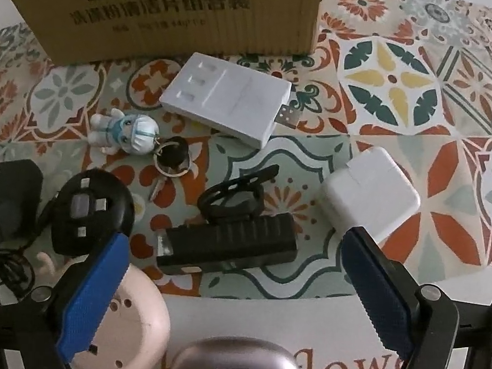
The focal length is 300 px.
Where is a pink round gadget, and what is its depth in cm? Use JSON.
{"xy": [127, 335], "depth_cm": 11.4}
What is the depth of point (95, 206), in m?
0.152
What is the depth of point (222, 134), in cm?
19.5
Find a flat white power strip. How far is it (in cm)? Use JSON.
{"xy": [230, 102], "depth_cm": 18.6}
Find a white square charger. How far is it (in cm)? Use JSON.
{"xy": [371, 193], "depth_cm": 13.8}
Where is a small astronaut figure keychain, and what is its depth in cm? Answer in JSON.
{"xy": [127, 131], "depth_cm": 17.4}
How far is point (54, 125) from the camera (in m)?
0.216
